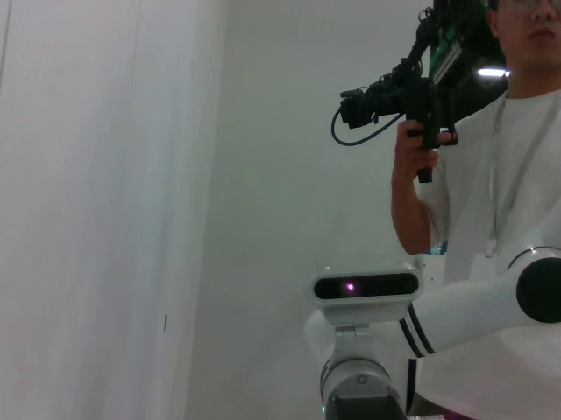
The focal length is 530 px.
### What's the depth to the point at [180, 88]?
121.4 centimeters

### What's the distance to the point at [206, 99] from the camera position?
146.9 centimeters

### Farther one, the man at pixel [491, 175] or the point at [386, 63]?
the point at [386, 63]

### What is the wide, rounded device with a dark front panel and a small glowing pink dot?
A camera

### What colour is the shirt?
White

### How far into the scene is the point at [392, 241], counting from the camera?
165.4 centimeters

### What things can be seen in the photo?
A person holding a black handheld device, a white robot arm, a camera with a dark front, and pale walls.

